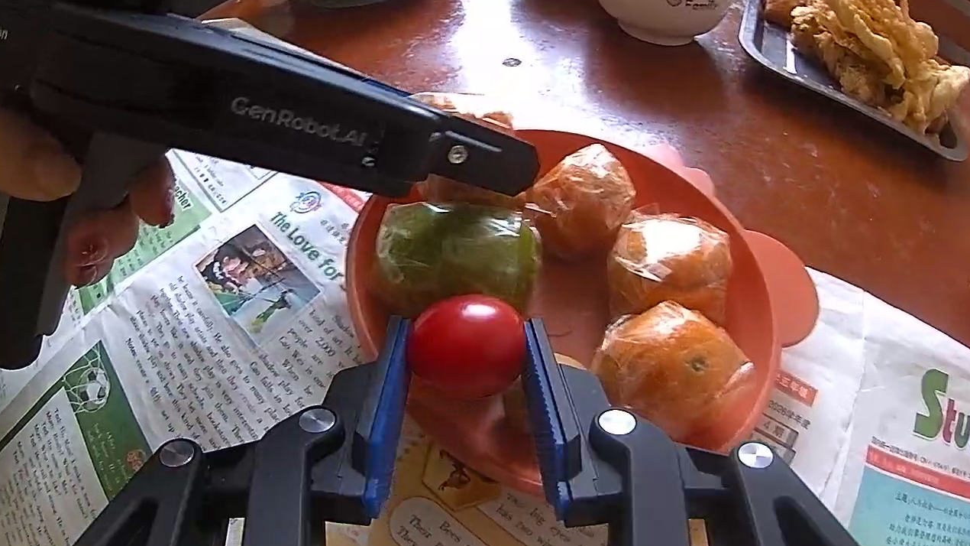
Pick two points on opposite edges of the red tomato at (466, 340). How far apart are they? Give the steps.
Physical size ≈ 2.6 cm
Opposite edges: (466, 295), (466, 398)
Apparent size = 398 − 295 = 103 px
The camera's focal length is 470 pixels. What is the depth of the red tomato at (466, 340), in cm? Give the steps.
Distance from the camera = focal length × physical size ÷ apparent size = 470 × 2.6 ÷ 103 = 11.9 cm
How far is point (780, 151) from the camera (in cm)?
22.0
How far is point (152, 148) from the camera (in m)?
0.103
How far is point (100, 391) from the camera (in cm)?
15.0
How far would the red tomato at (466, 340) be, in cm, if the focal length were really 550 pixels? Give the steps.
Distance from the camera = focal length × physical size ÷ apparent size = 550 × 2.6 ÷ 103 = 13.9 cm
